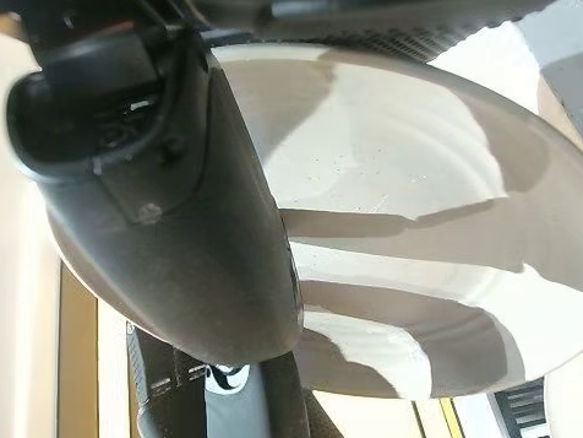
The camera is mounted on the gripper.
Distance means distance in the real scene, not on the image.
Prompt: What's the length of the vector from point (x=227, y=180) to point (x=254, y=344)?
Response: Straight-line distance, point (x=227, y=180) to point (x=254, y=344): 4.2 cm.

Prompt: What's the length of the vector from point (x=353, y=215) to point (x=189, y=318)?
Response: Straight-line distance, point (x=353, y=215) to point (x=189, y=318): 7.7 cm.

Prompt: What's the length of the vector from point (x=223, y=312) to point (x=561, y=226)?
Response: Straight-line distance, point (x=223, y=312) to point (x=561, y=226): 10.5 cm.

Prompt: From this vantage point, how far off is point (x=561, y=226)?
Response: The camera is separated from point (x=561, y=226) by 11.4 cm.

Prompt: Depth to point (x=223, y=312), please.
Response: Looking through the camera, point (x=223, y=312) is about 7.6 cm away.

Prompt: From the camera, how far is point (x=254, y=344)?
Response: The range from the camera to point (x=254, y=344) is 8.7 cm.

